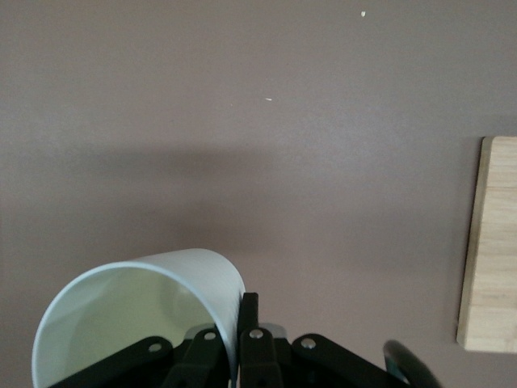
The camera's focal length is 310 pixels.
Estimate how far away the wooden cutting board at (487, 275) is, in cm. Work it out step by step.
Physical size ≈ 23.6 cm
Edge pixels: (487, 138), (487, 351)
Size in the image = 351 - 138 = 213 px
Depth = focal length × physical size / size in the image = 310 × 23.6 / 213 = 34.3 cm
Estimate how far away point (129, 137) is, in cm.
33.3
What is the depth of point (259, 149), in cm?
33.3
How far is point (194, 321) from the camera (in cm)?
21.4
